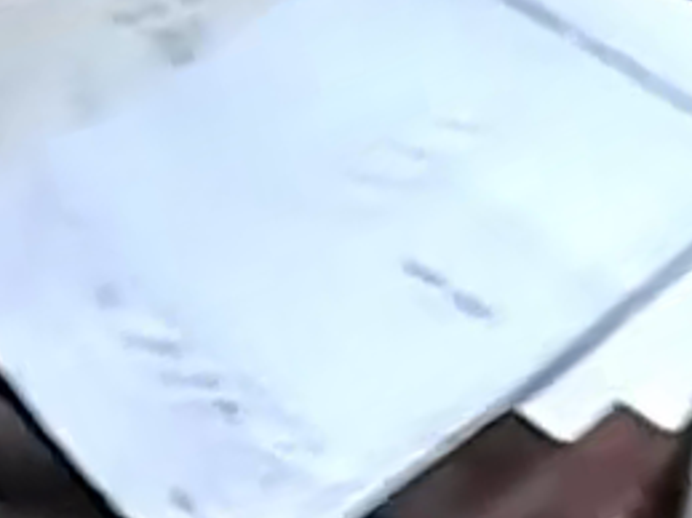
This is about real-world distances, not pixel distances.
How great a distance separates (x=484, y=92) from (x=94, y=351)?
16.7 cm

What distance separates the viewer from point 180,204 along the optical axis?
659mm

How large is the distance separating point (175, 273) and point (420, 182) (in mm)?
87

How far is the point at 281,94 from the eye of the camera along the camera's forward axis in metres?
0.698

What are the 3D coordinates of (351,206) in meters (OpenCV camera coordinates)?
(0.002, -0.017, 0.636)

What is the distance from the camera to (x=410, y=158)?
0.647m

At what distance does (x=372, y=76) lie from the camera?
0.692m

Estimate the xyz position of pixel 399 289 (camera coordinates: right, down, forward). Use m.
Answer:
(0.017, 0.010, 0.599)

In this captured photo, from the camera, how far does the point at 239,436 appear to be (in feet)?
1.868

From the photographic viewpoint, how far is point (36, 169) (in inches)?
27.24

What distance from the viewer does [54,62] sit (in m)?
0.754

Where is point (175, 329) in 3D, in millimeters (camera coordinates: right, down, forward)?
(-55, 23, 611)

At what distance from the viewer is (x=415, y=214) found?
625 mm

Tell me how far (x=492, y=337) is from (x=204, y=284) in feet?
0.349

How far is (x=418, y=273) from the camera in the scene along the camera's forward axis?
604 mm
